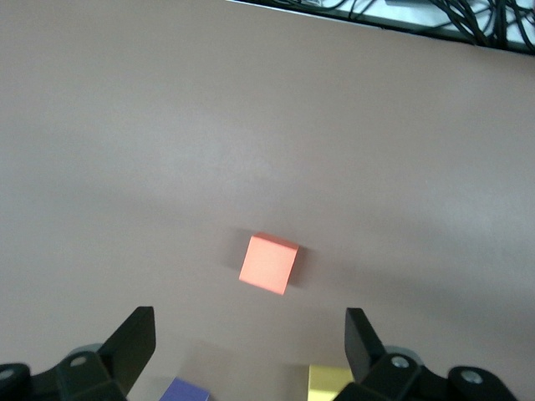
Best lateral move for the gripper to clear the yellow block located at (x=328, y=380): left.
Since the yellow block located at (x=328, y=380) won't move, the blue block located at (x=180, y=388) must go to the right in the image to meet it.
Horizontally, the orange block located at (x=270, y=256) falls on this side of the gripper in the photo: right
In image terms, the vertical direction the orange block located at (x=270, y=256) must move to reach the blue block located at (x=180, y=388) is down.
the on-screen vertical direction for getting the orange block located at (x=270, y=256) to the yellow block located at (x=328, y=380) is down
